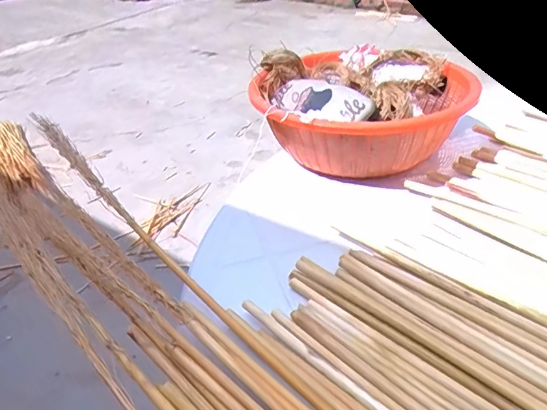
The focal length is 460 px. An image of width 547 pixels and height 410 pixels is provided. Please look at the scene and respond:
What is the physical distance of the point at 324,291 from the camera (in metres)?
0.39

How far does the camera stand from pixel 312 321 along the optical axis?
14.09 inches

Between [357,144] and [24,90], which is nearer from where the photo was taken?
[357,144]

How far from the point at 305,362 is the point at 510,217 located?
265 millimetres

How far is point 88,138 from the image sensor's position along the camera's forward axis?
2.19 m

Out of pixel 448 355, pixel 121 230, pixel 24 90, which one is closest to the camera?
pixel 448 355

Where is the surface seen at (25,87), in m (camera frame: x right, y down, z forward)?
(-1.351, -0.639, 2.526)

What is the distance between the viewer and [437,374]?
32.5 cm

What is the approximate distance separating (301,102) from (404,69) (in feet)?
0.49

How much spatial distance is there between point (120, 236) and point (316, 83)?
1.26 m

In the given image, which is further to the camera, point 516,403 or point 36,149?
point 36,149

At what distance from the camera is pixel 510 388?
1.025 feet

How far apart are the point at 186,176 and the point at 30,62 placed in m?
1.37

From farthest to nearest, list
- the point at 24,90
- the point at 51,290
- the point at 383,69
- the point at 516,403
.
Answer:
the point at 24,90 > the point at 383,69 > the point at 51,290 > the point at 516,403

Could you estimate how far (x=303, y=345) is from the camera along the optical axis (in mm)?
345

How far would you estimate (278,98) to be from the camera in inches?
22.28

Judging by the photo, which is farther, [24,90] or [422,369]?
[24,90]

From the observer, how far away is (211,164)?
195.5 centimetres

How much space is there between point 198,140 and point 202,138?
19 mm

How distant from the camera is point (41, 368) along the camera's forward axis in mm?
1188

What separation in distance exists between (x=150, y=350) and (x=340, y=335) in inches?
5.59

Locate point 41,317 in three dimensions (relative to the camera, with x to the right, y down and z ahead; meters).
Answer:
(-0.654, 0.316, 1.308)

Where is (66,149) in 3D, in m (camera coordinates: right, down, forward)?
(-0.246, -0.066, 0.553)
